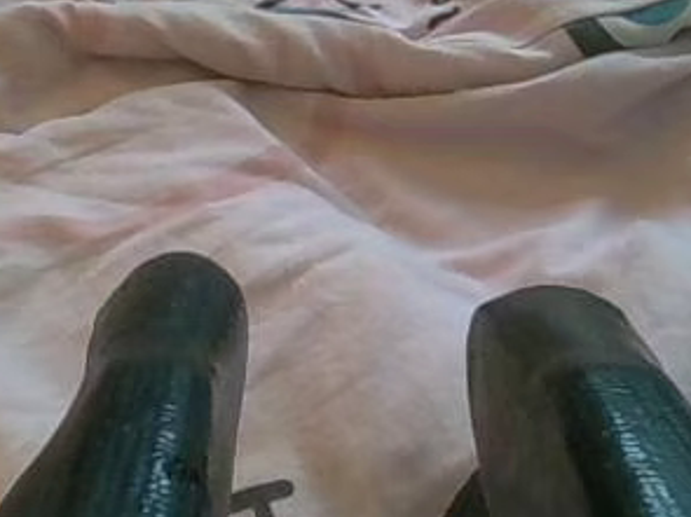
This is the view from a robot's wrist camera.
Prompt: Depth estimate for the point at x=633, y=57, please. [cm]
Response: Measured from the camera, the point at x=633, y=57 is 28.3cm away.

Prompt: Can you tell how far the point at x=392, y=97 is from the camera in cm?
Response: Measured from the camera, the point at x=392, y=97 is 29.0cm away.

Prompt: How far from the point at x=661, y=391 is the point at x=392, y=97 in cm?
Response: The direct distance between the point at x=392, y=97 and the point at x=661, y=391 works out to 22.3cm.

Prompt: How far is the point at x=633, y=57 away from the point at x=141, y=335 in cm?
Response: Measured in 3D, the distance from the point at x=633, y=57 to the point at x=141, y=335 is 23.4cm.

Prompt: Which is closest to the camera between the point at x=650, y=288 and the point at x=661, y=391?
Response: Of the point at x=650, y=288 and the point at x=661, y=391, the one in front from the camera's view is the point at x=661, y=391.

Prompt: Please tell me the depth of the point at x=111, y=97 as seen from the camera. [cm]
Response: The point at x=111, y=97 lies at roughly 28.7cm from the camera.

Prompt: Checking: how far is the point at x=99, y=387 from my camera right now in cm?
Response: The estimated depth of the point at x=99, y=387 from the camera is 7.5cm.

Prompt: How far does the camera sit from the point at x=141, y=335 in cm?
Response: The camera depth at the point at x=141, y=335 is 8.4cm.

